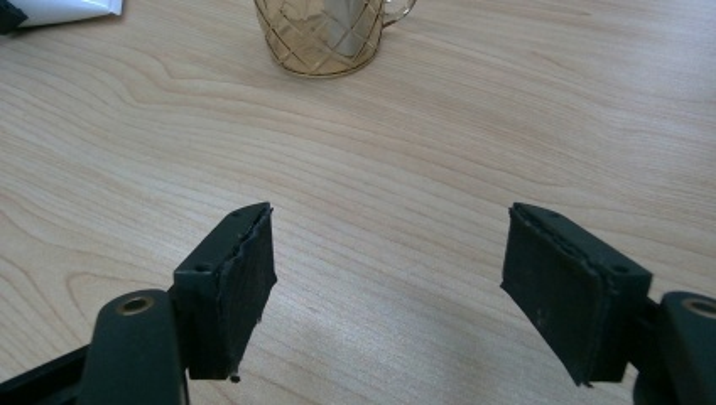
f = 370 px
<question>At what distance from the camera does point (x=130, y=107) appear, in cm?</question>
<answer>20.5 centimetres, roughly.</answer>
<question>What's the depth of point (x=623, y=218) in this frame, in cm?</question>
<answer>I'd say 15.3 centimetres.</answer>
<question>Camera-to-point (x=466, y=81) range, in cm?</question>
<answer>20.7 centimetres from the camera.</answer>
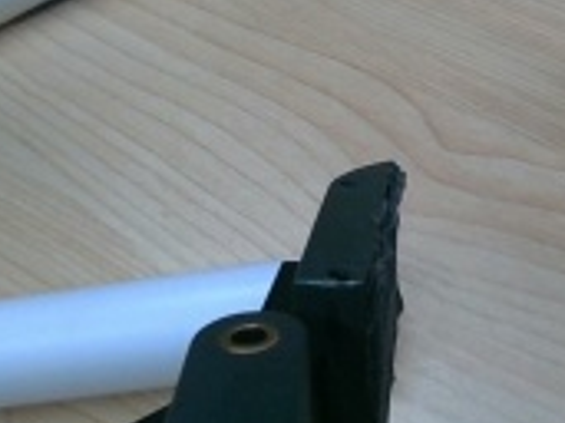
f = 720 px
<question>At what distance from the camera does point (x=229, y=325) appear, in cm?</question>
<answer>7.5 centimetres, roughly.</answer>
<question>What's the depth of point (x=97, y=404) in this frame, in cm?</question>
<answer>I'd say 18.4 centimetres.</answer>
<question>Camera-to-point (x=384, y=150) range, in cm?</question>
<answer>20.5 centimetres from the camera.</answer>
